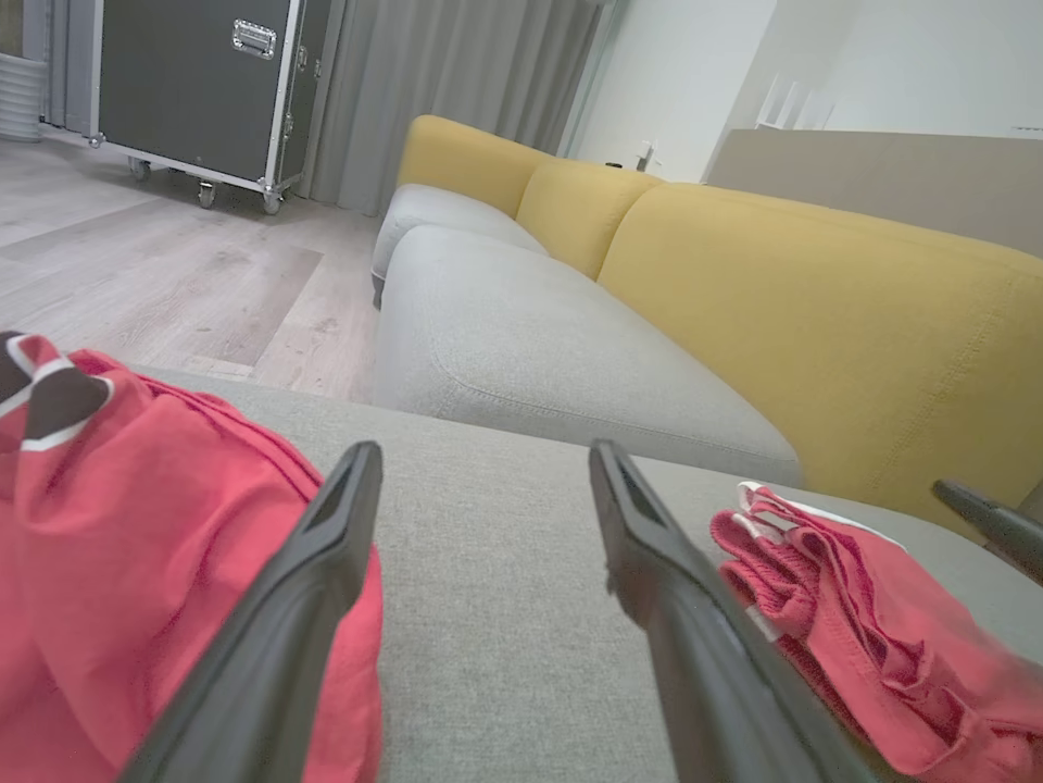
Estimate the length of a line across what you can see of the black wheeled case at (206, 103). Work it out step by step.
Real span: about 74.0 cm
Endpoints: (97, 98), (292, 107)
Apparent span = sqrt((292 - 97)^2 + (107 - 98)^2) = 195 px
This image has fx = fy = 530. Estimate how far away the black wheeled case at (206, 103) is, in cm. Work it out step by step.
Depth = focal length * real span / apparent span = 530 * 74.0 / 195 = 201.1 cm
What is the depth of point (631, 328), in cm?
99.3
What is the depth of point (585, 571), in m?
0.28
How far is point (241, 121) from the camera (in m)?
2.13
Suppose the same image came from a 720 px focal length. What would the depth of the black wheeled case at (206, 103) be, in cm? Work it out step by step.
Depth = focal length * real span / apparent span = 720 * 74.0 / 195 = 273.2 cm
